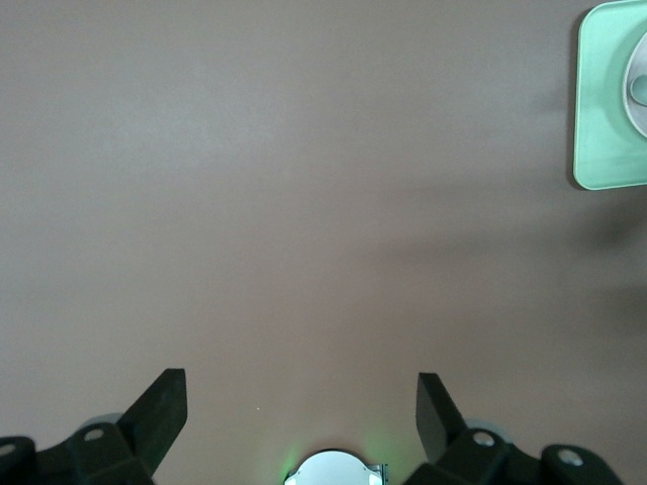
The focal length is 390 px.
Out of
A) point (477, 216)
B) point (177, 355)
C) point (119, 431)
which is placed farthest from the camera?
point (177, 355)

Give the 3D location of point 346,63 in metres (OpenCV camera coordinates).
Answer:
(0.029, -0.275, 0.583)

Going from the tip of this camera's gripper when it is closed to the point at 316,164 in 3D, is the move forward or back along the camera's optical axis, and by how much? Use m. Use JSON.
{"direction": "forward", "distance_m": 0.453}

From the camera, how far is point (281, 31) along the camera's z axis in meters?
0.573

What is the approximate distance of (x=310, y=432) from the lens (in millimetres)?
728

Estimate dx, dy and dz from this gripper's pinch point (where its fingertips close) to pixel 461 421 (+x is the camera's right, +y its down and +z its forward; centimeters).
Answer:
(5.1, -1.0, -4.7)

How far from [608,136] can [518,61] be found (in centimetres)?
18.4

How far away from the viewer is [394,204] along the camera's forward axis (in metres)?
0.631

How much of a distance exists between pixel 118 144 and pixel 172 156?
85 millimetres

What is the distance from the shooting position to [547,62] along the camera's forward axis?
581 millimetres

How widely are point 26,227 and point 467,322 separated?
0.758 m

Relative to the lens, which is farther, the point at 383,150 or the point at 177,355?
the point at 177,355

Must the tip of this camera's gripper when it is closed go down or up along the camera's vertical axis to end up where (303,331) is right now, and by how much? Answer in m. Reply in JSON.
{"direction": "down", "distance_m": 0.086}

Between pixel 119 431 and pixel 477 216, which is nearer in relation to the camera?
pixel 119 431

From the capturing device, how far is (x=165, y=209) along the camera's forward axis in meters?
0.635

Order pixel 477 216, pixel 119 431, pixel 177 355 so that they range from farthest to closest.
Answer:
pixel 177 355, pixel 477 216, pixel 119 431

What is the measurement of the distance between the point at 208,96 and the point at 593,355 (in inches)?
30.85

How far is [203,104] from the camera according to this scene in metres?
0.597

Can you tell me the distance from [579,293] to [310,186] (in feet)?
1.611

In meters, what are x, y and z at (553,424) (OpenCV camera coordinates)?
(0.421, 0.331, 0.721)

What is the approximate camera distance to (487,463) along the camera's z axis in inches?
3.79

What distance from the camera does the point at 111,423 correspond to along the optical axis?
113 mm

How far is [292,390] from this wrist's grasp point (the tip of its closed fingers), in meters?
0.580

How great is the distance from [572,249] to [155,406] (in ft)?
2.290

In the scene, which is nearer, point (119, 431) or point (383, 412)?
point (119, 431)

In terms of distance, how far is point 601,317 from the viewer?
26.46 inches

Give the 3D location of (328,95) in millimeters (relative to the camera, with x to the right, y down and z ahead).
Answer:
(2, -230, 594)
